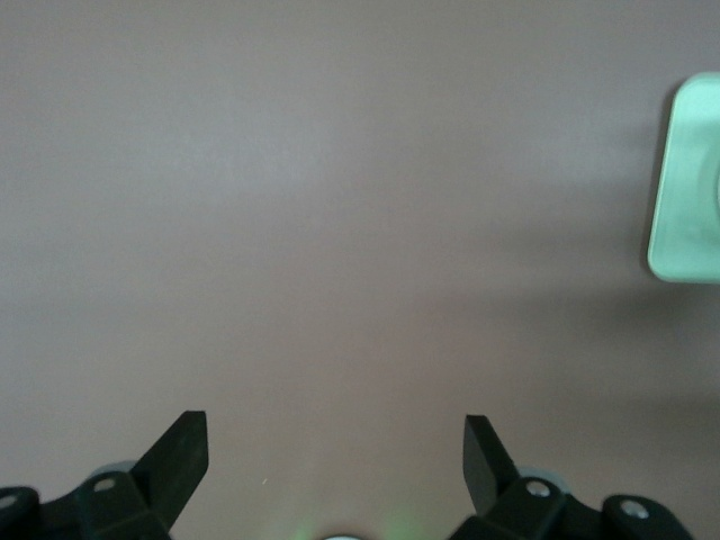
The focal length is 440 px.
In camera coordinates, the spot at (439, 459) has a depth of 67.2 cm.
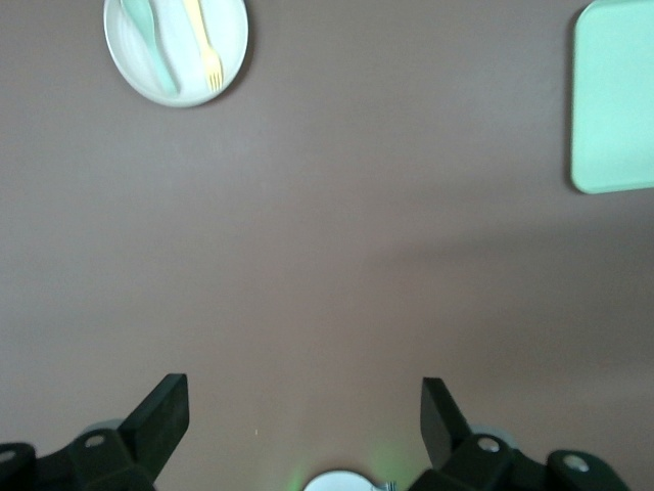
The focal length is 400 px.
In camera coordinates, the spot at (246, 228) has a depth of 61.9 cm.
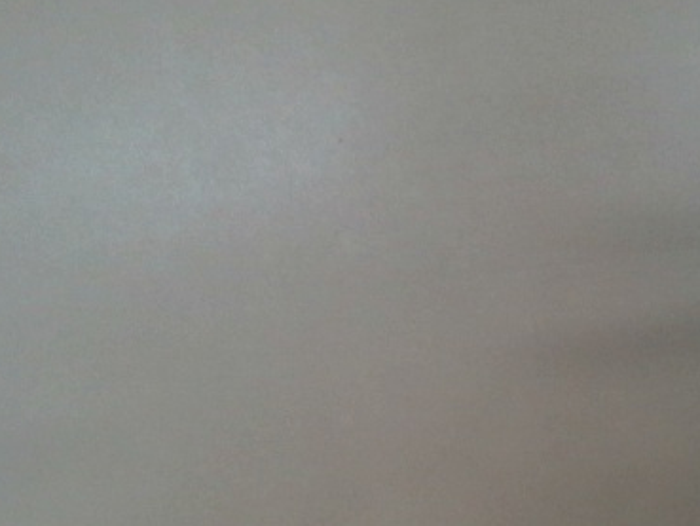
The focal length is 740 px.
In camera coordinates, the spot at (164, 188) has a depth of 62.7 cm.
